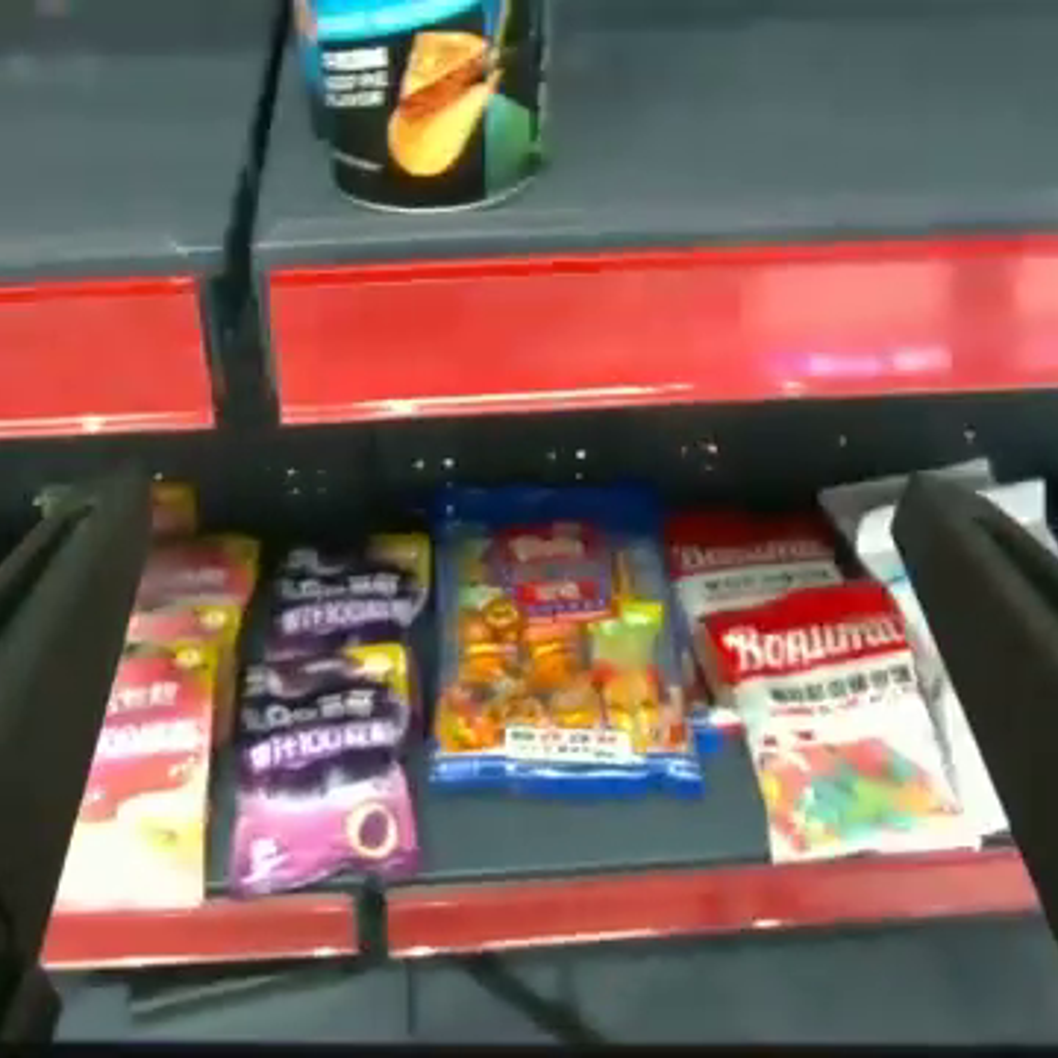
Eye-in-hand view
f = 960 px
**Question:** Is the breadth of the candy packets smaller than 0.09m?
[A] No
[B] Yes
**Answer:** A

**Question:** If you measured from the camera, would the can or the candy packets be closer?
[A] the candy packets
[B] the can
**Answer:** B

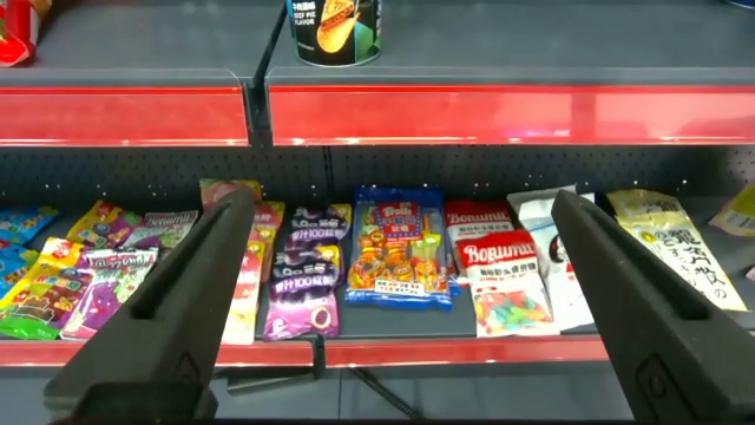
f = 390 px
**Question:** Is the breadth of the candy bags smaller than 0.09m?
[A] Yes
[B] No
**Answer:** B

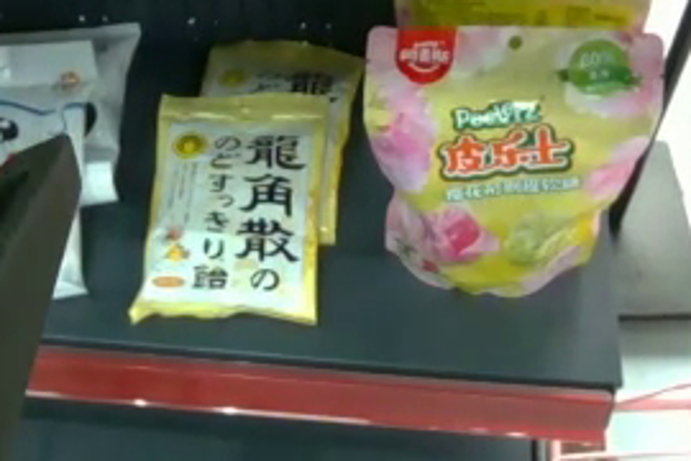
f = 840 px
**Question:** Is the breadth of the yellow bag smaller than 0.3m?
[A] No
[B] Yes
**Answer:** B

